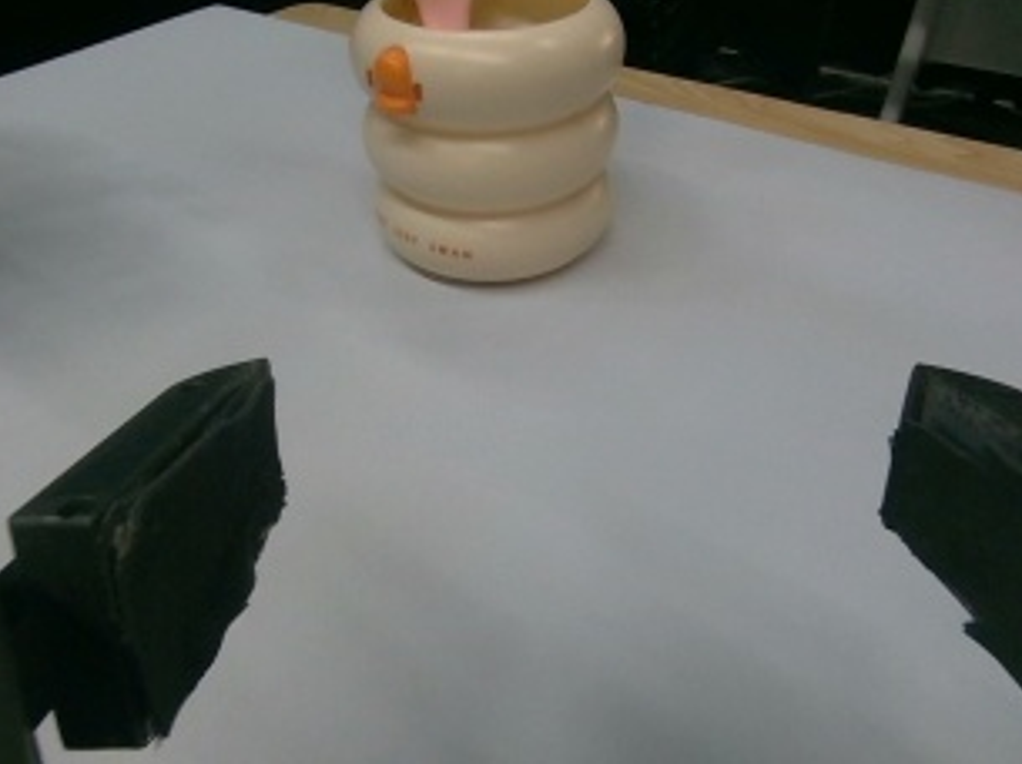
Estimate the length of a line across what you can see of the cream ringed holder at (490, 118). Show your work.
Physical span ≈ 9.3 cm
Opposite edges: (367, 112), (614, 133)
Span in pixels = √((614 - 367)² + (133 - 112)²) = 248 px
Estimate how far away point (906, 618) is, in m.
0.185
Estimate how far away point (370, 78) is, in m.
0.253
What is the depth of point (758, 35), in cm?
174.0
